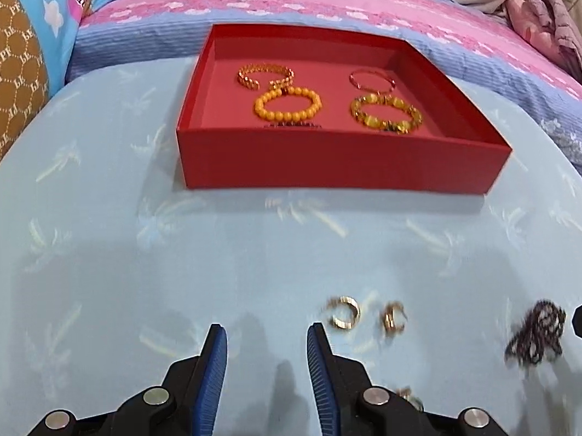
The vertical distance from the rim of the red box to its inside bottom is 4.9 centimetres.
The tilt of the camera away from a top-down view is 42°.
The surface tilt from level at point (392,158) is 88°.
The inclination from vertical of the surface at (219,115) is 89°.
